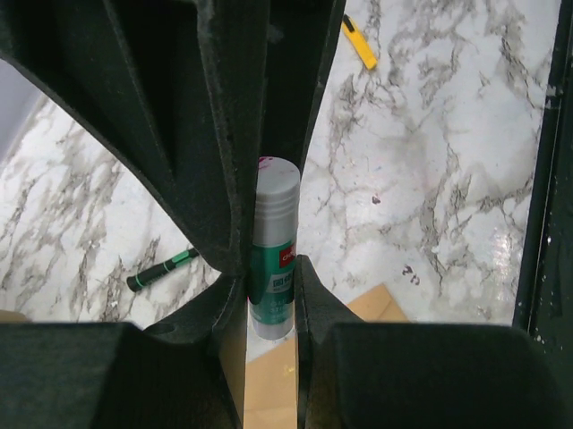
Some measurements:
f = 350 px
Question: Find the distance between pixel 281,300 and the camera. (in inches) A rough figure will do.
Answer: It's roughly 4 in from the lens.

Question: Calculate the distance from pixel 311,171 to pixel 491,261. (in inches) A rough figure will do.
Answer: That's roughly 8 in.

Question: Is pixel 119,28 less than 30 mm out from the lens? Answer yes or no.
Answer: No

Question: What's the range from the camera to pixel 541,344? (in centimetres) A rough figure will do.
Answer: Approximately 29 cm.

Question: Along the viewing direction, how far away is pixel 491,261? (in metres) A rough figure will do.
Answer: 0.32 m or so.

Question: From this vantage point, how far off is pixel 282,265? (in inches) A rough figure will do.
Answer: 5 in from the camera.

